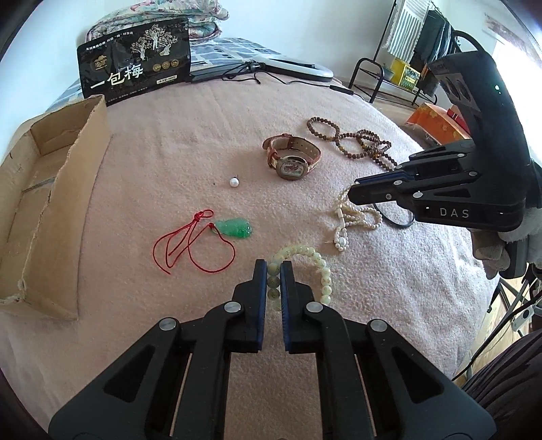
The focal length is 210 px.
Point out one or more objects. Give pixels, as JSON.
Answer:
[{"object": "jade bracelet", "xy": [320, 267]}]

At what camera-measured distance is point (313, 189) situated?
21.3 centimetres

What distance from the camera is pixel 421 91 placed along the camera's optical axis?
1686 millimetres

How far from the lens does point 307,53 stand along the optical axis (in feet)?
4.861

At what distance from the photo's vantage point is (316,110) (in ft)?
1.125

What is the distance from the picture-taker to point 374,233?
19.1 centimetres

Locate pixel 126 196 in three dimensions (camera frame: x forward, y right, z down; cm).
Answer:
(16.5, -13.9, -1.6)

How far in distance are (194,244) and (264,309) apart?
0.299 ft

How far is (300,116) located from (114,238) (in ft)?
0.999

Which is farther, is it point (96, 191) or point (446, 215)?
point (96, 191)

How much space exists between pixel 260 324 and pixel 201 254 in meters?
0.090

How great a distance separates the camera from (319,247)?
17.2cm

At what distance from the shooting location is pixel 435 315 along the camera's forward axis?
144 millimetres

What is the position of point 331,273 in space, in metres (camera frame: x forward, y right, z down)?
(0.159, 0.048, 0.048)

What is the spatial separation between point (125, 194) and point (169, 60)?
12.95 inches

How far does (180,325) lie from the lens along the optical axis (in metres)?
0.067

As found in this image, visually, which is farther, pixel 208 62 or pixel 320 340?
pixel 208 62
